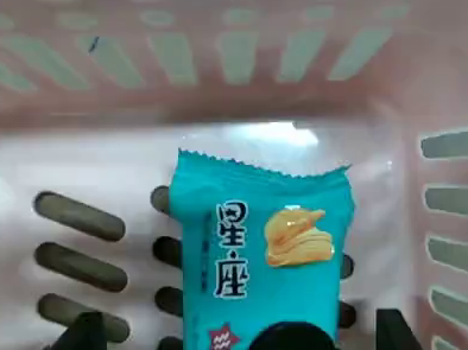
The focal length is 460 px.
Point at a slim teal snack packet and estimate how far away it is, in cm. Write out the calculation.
Pixel: (258, 306)
Opposite edges: (183, 292), (338, 305)
Size in pixels = sqrt((338 - 183)**2 + (305 - 292)**2) = 156 px
Actual size ~ 4.5 cm
Distance from the camera = focal length * actual size / size in pixels = 460 * 4.5 / 156 = 13.3 cm
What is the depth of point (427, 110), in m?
0.140
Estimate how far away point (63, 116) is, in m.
0.162
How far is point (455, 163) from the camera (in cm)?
13.0
